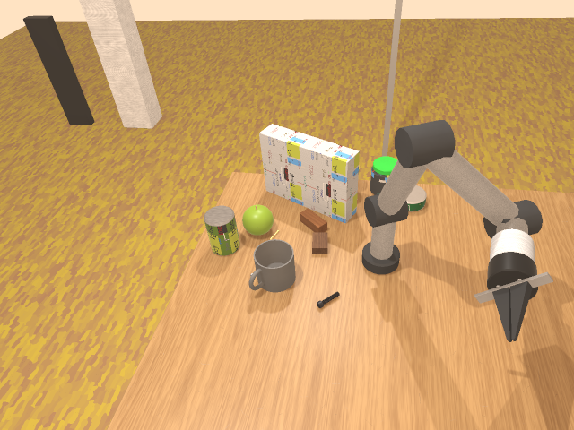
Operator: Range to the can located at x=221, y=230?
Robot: 1.043 m
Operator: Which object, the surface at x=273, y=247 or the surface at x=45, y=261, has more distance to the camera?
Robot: the surface at x=45, y=261
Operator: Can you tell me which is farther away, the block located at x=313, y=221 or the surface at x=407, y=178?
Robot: the block located at x=313, y=221
